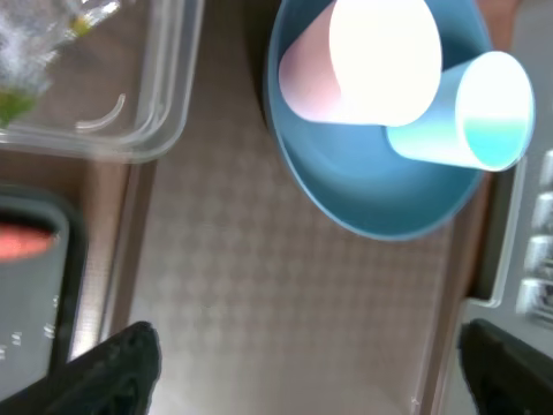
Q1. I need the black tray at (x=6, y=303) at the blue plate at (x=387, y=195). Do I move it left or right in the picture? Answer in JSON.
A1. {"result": "right"}

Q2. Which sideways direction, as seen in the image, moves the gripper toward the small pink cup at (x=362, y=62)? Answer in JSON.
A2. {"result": "right"}

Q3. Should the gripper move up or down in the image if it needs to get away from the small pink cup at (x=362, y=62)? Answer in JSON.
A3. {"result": "down"}

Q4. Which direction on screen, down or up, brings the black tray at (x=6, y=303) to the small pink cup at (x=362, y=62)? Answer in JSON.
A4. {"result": "up"}

